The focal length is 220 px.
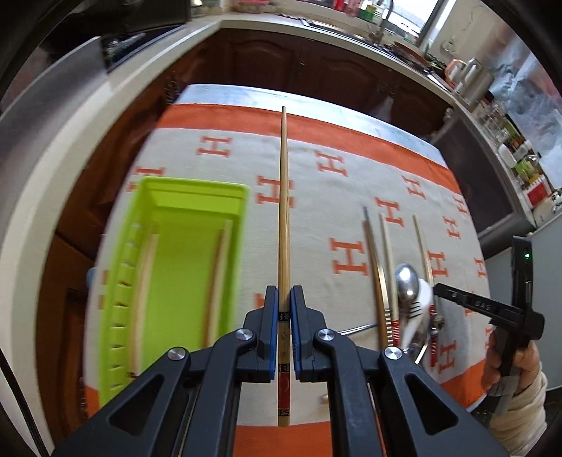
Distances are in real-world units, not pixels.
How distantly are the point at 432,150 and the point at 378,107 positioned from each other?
0.473 metres

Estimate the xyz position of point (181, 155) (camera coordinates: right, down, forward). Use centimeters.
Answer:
(-13.7, -11.4, 26.2)

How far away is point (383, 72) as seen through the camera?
2.022 ft

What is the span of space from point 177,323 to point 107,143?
269 millimetres

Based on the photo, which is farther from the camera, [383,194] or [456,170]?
[456,170]

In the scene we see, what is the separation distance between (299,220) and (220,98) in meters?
0.293

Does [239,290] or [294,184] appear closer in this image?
[239,290]

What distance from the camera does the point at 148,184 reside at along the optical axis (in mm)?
191

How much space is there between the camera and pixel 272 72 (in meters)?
0.667

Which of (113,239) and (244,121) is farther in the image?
(244,121)

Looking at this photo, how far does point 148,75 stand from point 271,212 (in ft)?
1.051

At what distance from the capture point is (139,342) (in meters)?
0.158

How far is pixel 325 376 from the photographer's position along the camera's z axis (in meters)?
0.064

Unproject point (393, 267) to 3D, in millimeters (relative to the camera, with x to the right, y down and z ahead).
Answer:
(150, 38, 254)

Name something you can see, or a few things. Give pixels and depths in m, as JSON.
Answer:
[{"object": "green tray", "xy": [189, 197], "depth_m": 0.212}]

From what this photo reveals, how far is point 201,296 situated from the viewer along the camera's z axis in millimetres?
195

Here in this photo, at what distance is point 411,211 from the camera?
30.8cm

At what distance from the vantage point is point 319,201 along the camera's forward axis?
273 millimetres
